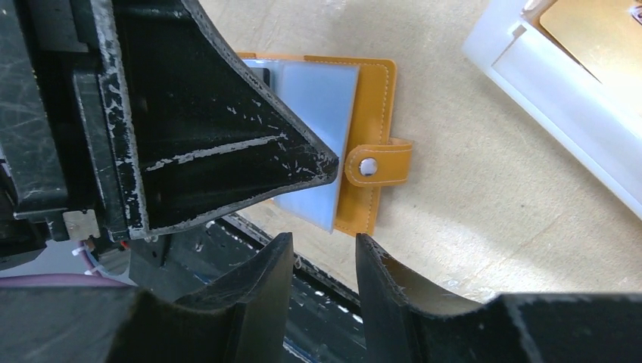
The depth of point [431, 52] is 17.3 cm.
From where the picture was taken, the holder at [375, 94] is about 17.4 cm away.
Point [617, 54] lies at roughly 13.8 cm from the camera.
